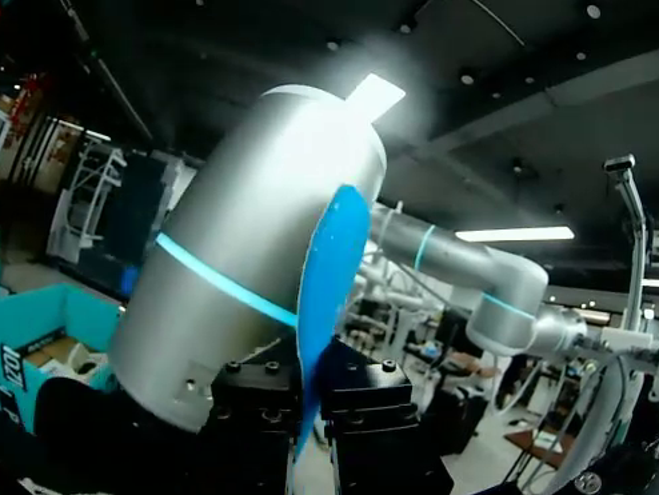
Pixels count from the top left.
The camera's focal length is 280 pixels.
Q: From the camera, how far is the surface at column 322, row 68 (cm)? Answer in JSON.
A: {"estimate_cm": 227.3}
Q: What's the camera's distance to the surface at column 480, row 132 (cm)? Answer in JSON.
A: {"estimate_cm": 211.0}
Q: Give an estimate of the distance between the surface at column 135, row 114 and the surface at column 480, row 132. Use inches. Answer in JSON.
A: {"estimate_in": 199.2}
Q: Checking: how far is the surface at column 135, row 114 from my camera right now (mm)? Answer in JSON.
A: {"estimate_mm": 3590}
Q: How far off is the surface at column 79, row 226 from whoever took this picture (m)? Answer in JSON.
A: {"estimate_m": 2.638}
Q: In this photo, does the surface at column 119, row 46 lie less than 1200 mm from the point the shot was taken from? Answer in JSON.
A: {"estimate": false}
